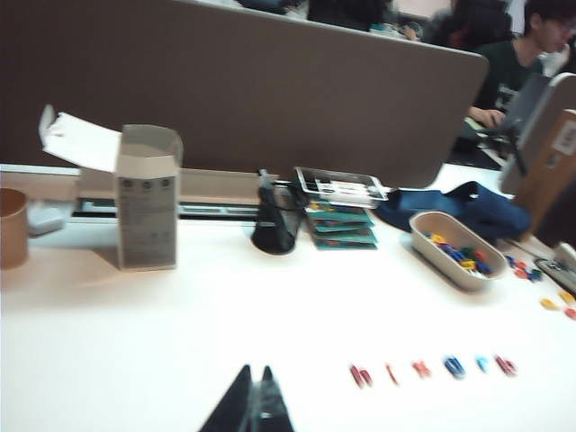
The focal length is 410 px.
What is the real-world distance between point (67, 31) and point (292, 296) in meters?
0.538

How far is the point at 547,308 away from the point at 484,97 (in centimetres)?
170.1

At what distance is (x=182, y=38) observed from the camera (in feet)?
2.229

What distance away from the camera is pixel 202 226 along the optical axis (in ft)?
2.405

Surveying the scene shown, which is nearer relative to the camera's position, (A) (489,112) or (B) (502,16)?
(A) (489,112)

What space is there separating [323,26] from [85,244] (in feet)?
1.773

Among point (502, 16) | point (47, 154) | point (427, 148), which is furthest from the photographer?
point (502, 16)

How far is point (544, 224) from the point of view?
3.157ft

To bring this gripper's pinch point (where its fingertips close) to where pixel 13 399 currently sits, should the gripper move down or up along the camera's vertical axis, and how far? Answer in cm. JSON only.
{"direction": "down", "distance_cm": 14.8}

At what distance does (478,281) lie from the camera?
70.8 cm

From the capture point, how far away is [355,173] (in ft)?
3.078

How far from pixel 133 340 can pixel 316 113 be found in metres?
0.534

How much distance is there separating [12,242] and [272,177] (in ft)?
1.588

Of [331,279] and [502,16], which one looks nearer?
[331,279]

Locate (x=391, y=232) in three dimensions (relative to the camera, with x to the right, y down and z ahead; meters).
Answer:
(0.200, 0.032, 0.851)

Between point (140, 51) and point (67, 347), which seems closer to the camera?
point (67, 347)

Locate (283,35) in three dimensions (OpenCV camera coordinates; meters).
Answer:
(-0.022, -0.316, 0.714)

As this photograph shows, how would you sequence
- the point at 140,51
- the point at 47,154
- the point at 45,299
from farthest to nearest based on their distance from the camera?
the point at 47,154 → the point at 140,51 → the point at 45,299

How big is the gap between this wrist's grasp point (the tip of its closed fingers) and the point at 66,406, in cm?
42.9

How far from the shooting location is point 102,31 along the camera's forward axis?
64.7 centimetres

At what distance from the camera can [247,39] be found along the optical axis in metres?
0.704

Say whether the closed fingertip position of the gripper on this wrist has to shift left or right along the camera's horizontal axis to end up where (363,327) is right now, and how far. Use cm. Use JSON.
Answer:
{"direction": "right", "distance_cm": 10.9}

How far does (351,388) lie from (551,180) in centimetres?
64.1

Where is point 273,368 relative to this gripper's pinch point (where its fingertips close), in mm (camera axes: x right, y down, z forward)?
(-19, 152, 419)

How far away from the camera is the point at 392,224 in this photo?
88.0cm

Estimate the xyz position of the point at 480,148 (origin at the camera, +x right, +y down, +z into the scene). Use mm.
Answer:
(662, -248, 1474)

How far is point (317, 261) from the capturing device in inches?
28.11
